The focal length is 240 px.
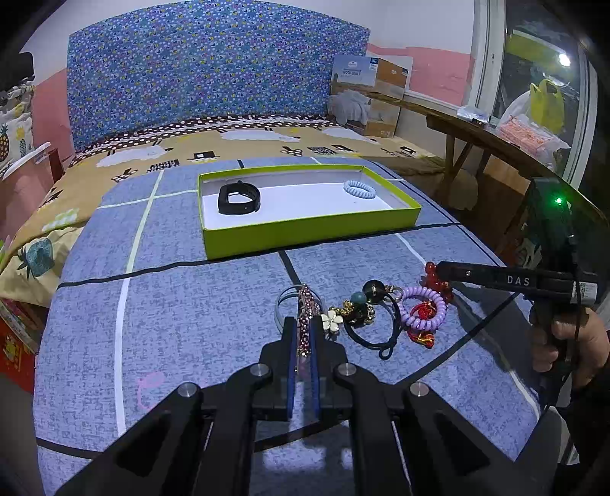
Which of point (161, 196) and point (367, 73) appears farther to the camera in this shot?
point (367, 73)

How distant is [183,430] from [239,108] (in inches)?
59.78

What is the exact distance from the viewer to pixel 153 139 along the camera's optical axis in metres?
0.832

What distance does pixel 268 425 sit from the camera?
0.371 feet

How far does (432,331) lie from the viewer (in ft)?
0.579

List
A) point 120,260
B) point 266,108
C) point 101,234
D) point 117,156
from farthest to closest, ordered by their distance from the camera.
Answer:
point 266,108, point 117,156, point 101,234, point 120,260

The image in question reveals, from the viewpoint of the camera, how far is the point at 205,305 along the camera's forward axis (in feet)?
0.567

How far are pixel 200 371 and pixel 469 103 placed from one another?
1.642m

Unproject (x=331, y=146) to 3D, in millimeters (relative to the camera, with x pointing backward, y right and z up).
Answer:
(-872, 124, 473)

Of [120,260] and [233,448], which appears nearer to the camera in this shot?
[233,448]

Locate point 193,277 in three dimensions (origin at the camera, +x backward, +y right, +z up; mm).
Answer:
(-192, -96, -13)

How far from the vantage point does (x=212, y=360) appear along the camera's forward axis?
0.141 metres

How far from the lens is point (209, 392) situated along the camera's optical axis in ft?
0.220

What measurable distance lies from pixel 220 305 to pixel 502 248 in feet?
4.488

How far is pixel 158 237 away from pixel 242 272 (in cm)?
11.8

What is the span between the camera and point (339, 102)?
1247 mm

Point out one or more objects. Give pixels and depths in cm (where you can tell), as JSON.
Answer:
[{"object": "rhinestone bracelet", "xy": [305, 309]}, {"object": "black band", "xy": [239, 197]}, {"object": "green box", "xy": [305, 225], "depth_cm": 22.8}, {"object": "pale blue coil", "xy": [359, 188], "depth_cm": 37.8}]

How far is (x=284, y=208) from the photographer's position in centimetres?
29.7
